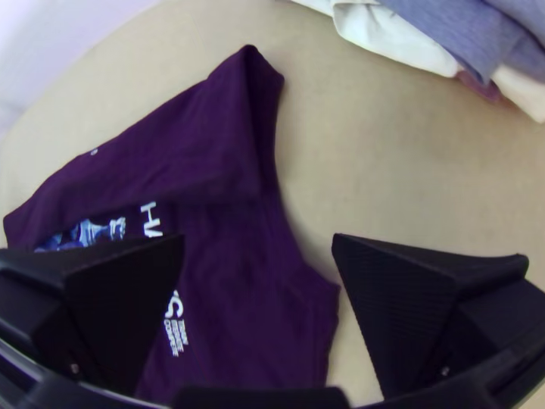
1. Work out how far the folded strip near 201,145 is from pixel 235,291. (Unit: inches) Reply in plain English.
Around 4.9 in.
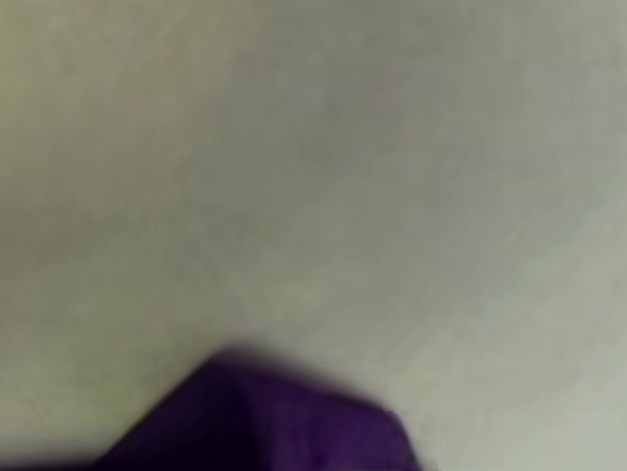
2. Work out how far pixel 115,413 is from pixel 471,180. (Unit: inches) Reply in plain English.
Around 3.9 in.
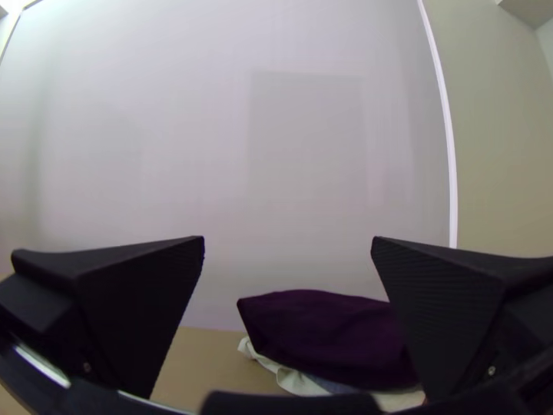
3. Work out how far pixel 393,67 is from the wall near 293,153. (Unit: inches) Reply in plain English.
Around 16.2 in.
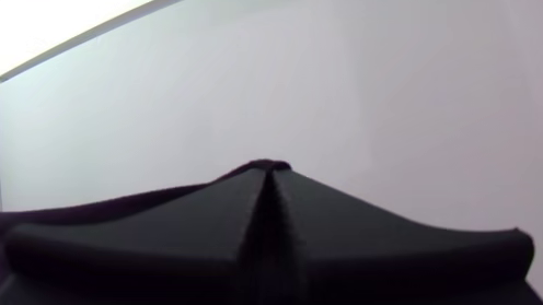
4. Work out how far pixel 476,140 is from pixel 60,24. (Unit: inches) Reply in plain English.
Around 46.8 in.
